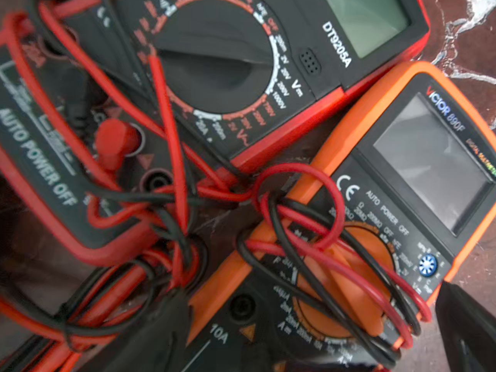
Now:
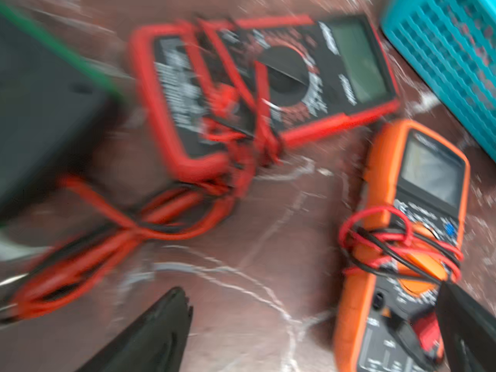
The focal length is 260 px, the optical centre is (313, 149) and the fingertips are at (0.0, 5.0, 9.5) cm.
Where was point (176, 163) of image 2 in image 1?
[78, 257]
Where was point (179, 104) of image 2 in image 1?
[47, 169]
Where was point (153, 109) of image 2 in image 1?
[16, 189]
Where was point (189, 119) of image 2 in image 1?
[67, 188]
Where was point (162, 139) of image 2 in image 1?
[46, 227]
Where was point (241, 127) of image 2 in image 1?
[144, 188]
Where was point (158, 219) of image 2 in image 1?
[95, 317]
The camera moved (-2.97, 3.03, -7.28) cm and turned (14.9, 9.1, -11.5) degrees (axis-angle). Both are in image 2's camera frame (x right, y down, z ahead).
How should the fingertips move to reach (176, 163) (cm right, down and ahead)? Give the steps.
In image 1: (78, 257)
Lens distortion: small
Without the rotation = (78, 257) rotated by (-14.9, -9.1, 11.5) degrees = (-92, 305)
Parallax in x = -92 - 176 = -268 px
Pixels from centre = -92 - 313 = -405 px
Depth = (focal length · move right - pixels from centre · move ahead) / parallax = (260 · (-2.97) - (-405) · (-7.28)) / (-268) = (-772.2 - 2948.4) / (-268) = -3720.6 / (-268) = 13.9 cm
Right of the camera = (x - centre x) · depth / focal length = (176 - 313) · 13.9 / 260 = -7.3 cm
Down from the camera = (y - centre y) · depth / focal length = (163 - 149) · 13.9 / 260 = 0.7 cm
Offset = (right, down, depth) - fingertips = (-7.3, 0.7, 13.9) - (0.0, 5.0, 9.5) = (-7.3, -4.3, 4.4) cm
Is that point where the fingertips would close? no
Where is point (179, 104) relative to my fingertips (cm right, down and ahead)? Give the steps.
In image 1: (47, 169)
Lens distortion: small
Without the rotation = (47, 169) rotated by (-14.9, -9.1, 11.5) degrees = (-72, 178)
Parallax in x = -72 - 179 = -251 px
Pixels from centre = -72 - 313 = -385 px
Depth = (focal length · move right - pixels from centre · move ahead) / parallax = (260 · (-2.97) - (-385) · (-7.28)) / (-251) = (-772.2 - 2802.8) / (-251) = -3575 / (-251) = 14.2 cm
Right of the camera ≈ -7.4 cm
Down from the camera ≈ -2.3 cm
Offset = (right, down, depth) - fingertips = (-7.4, -2.3, 14.2) - (0.0, 5.0, 9.5) = (-7.4, -7.3, 4.7) cm
Is that point where the fingertips would close? no
